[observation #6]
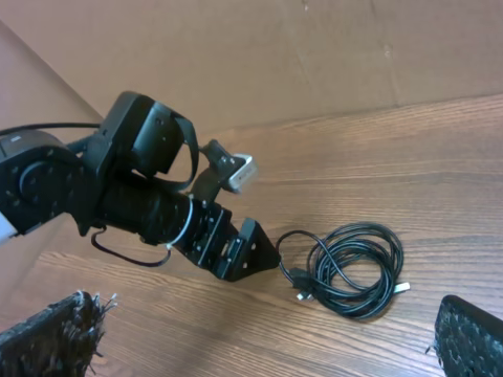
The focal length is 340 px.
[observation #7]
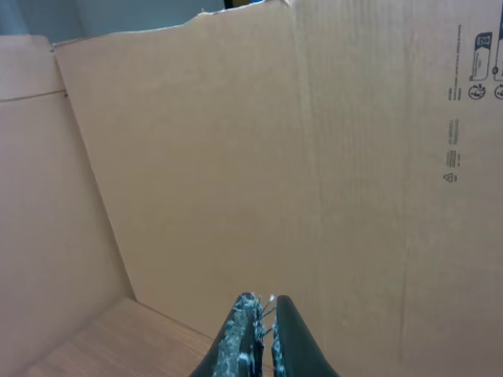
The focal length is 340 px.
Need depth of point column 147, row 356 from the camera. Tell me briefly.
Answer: Looks like 91 cm.
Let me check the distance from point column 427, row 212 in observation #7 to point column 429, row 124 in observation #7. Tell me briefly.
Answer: Estimated: 12 cm.
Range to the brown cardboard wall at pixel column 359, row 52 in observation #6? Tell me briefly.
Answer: I'd say 55 cm.
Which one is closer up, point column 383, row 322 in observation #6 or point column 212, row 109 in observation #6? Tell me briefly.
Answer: Point column 383, row 322 in observation #6 sits closer.
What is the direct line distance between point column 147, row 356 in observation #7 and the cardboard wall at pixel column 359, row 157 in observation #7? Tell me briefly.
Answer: Close to 78 cm.
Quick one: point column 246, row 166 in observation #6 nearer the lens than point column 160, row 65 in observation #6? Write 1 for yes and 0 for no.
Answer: 1
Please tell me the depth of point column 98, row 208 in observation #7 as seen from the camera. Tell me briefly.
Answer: Roughly 106 cm from the viewpoint.
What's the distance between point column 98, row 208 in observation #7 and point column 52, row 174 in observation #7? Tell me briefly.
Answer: Close to 17 cm.
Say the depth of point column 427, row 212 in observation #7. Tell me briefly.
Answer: Depth: 43 cm.
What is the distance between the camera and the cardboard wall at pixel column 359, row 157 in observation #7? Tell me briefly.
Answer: The cardboard wall at pixel column 359, row 157 in observation #7 sits about 45 cm away.
